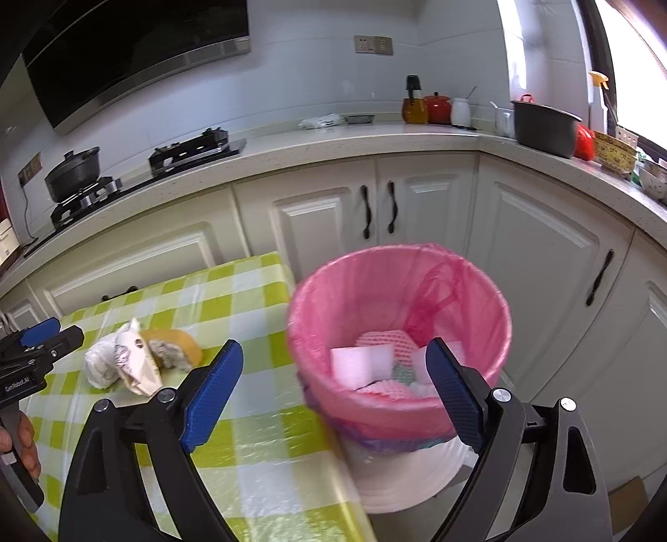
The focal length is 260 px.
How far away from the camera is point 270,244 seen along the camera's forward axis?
538mm

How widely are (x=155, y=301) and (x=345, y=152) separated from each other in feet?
1.547

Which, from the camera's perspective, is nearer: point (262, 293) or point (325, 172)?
point (262, 293)

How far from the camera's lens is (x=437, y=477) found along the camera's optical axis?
0.855 feet

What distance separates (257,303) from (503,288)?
0.620 meters

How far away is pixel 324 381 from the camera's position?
191mm

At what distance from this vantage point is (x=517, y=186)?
457 millimetres

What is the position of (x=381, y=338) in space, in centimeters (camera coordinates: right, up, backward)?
(7.3, -10.0, -39.4)

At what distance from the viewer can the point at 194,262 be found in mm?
500

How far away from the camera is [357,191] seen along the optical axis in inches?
20.68

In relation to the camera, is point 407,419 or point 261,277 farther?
point 261,277

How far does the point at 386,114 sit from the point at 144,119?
3.353 ft

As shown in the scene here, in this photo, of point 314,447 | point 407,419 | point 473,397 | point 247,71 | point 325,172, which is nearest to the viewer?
point 473,397

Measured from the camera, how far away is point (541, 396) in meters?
0.479

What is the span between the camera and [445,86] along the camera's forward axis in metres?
0.763

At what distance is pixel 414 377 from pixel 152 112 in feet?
3.922

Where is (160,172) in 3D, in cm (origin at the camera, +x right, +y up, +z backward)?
(-44.7, 26.3, -50.7)

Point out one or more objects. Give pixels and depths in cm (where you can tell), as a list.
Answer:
- counter [334,137]: 44.2 cm
- black pot [75,171]
- pink liner [400,334]: 40.2 cm
- dark pot [542,125]
